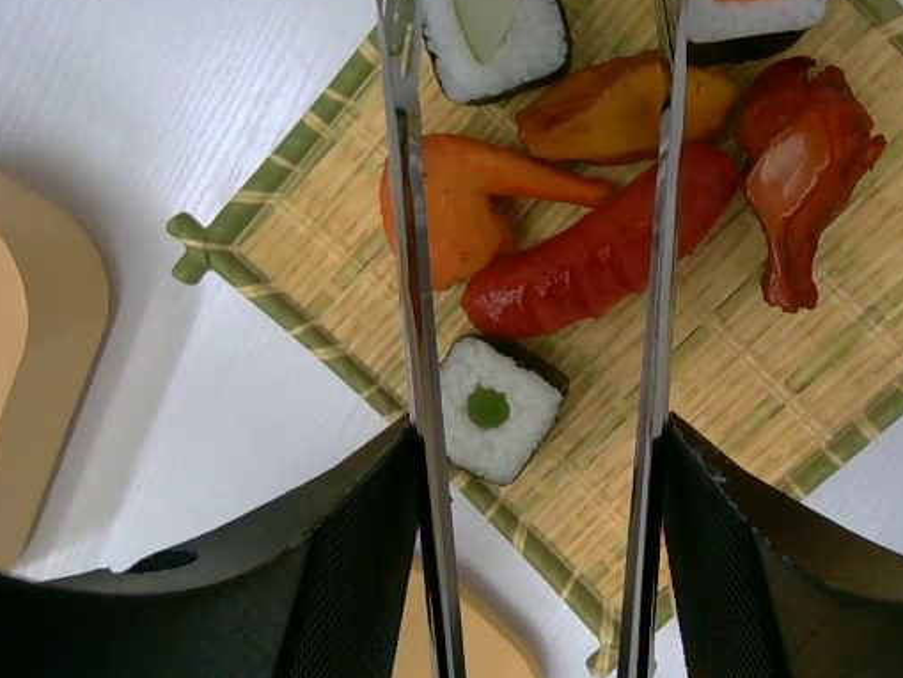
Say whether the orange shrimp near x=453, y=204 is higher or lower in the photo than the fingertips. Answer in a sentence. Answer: The orange shrimp near x=453, y=204 is higher in the photo.
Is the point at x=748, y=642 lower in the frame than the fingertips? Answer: Yes.
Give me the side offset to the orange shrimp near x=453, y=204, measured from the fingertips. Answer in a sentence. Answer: Measured left/right from the fingertips, the orange shrimp near x=453, y=204 sits 2.7 centimeters left.
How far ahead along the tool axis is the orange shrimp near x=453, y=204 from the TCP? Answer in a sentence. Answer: Only counting the approach direction, the orange shrimp near x=453, y=204 is forward of the fingertip plane by 8.8 centimeters.
